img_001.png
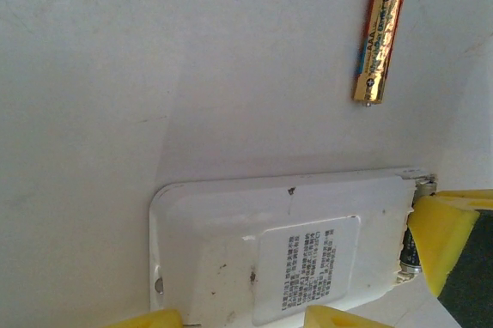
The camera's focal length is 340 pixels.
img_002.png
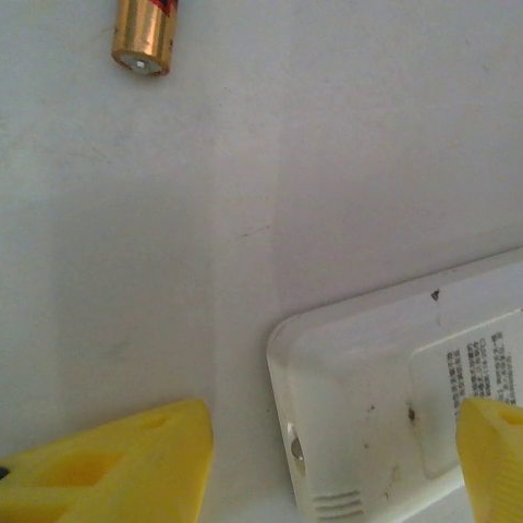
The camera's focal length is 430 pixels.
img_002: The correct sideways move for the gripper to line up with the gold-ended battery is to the left.
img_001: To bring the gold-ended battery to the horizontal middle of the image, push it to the left.
